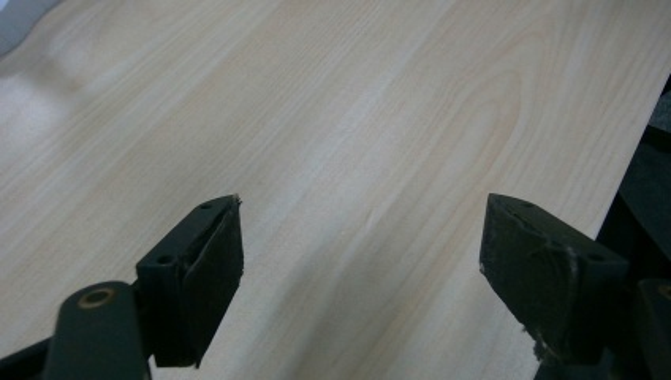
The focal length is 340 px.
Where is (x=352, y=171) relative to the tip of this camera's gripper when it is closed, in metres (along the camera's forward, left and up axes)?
(0.039, 0.002, 0.016)

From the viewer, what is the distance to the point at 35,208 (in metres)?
0.150

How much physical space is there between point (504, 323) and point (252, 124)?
13.5cm

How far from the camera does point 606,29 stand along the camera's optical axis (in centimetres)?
18.0

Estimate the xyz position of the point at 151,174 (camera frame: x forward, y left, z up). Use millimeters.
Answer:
(155, 83, 7)

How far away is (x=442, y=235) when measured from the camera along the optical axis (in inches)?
5.51

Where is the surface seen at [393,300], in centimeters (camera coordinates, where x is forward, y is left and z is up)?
(13.1, -2.2, -4.2)

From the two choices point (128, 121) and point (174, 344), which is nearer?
point (174, 344)

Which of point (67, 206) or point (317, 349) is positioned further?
point (67, 206)

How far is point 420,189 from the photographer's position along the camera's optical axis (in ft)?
0.485

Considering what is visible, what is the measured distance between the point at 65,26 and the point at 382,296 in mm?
224

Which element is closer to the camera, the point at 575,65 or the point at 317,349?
the point at 317,349

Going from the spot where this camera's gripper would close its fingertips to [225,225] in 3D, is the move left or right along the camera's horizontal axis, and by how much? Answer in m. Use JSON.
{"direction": "left", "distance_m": 0.037}

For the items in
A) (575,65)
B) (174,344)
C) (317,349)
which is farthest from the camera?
(575,65)

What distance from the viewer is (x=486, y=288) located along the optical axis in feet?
0.431

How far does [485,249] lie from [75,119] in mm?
192

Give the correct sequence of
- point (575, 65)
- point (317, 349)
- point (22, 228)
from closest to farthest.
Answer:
1. point (317, 349)
2. point (22, 228)
3. point (575, 65)

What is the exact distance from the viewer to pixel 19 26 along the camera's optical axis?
0.615 feet

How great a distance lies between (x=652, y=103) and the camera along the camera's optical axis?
161 mm

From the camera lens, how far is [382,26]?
185mm

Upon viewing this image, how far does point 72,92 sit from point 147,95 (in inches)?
1.59

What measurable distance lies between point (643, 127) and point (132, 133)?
0.239m

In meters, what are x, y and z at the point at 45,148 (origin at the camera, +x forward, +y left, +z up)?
(0.162, 0.138, 0.020)

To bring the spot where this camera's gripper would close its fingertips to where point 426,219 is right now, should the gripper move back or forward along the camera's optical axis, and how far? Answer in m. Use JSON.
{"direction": "forward", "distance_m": 0.029}

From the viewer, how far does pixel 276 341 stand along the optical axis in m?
0.127

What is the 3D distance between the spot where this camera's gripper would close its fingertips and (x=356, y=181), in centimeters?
3.9

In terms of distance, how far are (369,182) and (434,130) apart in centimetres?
4.0
